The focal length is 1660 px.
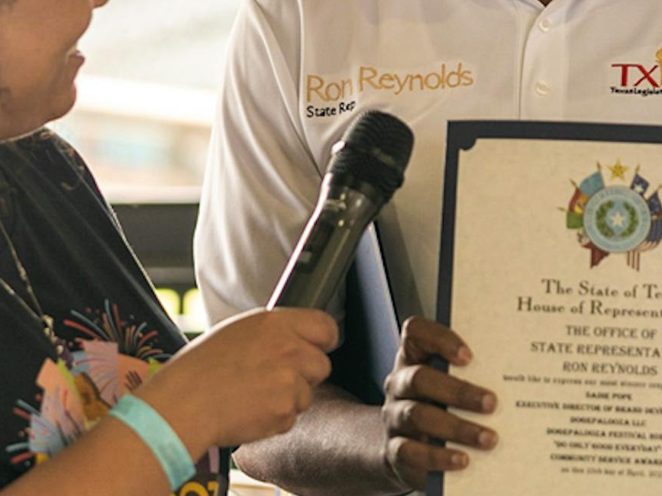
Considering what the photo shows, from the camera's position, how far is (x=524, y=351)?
1.34 metres

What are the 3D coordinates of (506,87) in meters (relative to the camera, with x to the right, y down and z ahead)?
(0.16, -0.15, 1.53)

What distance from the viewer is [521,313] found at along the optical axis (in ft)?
4.40

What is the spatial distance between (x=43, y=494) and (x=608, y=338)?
49cm

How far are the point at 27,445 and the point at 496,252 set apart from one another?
0.42 metres

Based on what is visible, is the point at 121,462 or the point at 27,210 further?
the point at 27,210

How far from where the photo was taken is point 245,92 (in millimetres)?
1586

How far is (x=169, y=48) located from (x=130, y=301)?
65.3 ft

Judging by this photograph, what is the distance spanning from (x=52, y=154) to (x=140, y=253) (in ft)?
4.56

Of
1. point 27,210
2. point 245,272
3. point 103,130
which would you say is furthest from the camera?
point 103,130

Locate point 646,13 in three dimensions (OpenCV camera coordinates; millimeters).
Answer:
(288, -216, 1543)

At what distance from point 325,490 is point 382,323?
164mm

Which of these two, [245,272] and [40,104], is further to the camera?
[245,272]

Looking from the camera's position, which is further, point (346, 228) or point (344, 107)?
point (344, 107)

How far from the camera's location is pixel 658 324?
1341 mm

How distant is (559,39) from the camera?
1537 mm

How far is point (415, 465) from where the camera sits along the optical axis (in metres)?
1.34

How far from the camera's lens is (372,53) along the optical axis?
5.10 ft

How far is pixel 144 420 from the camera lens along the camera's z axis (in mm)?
1113

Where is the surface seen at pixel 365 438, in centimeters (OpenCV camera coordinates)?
(3, 16, 144)

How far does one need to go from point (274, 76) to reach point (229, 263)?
18cm

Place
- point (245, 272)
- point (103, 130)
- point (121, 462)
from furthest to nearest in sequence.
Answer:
point (103, 130)
point (245, 272)
point (121, 462)

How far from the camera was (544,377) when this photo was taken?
1.34 m
